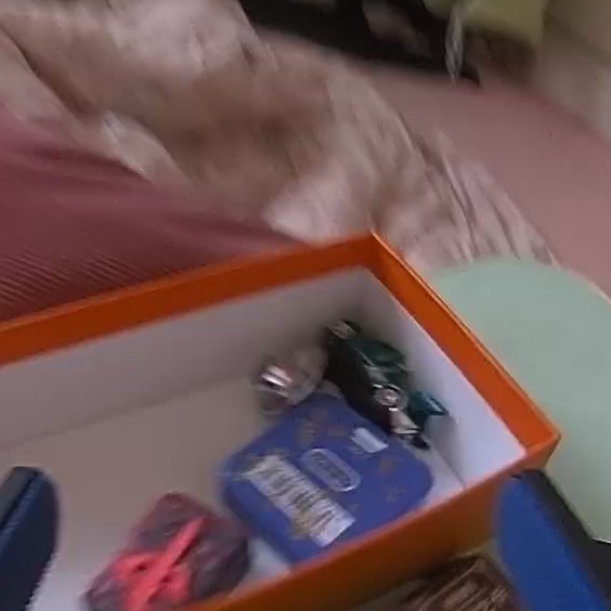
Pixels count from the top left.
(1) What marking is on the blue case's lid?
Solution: It has a pale rectangular label with dark markings, along with brownish-gold patches.
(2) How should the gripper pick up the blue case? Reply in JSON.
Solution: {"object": "blue case", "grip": "opposite sides", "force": "gentle", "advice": "lift straight up, clear of the box walls"}
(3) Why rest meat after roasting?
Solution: So it keeps its juices.
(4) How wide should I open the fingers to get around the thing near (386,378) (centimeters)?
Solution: 2.9 centimetres
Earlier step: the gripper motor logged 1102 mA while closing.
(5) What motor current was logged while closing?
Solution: The gripper motor logged 1102 mA.
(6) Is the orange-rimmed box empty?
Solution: No, there are several items inside it.
